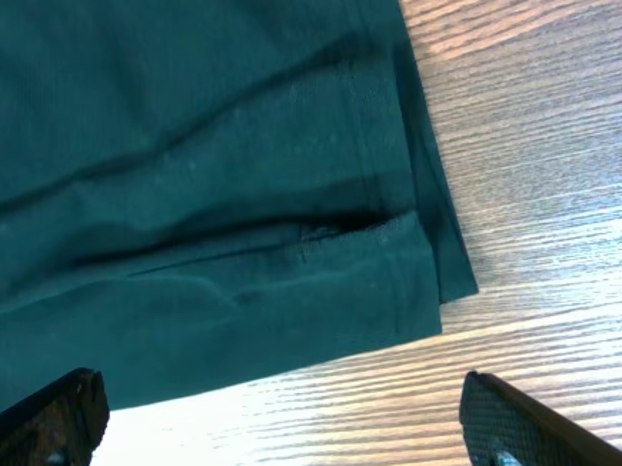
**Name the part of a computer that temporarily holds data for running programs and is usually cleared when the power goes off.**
RAM

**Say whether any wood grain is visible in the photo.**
Yes, it is.

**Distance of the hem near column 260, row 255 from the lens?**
about 8.5 inches

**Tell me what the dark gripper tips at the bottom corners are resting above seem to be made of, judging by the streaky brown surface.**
Wood or wood-look laminate

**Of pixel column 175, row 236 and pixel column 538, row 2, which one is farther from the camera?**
pixel column 175, row 236

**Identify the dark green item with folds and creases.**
It is a piece of fabric, possibly a garment or cloth.

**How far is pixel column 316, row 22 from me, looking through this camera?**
about 7.1 inches

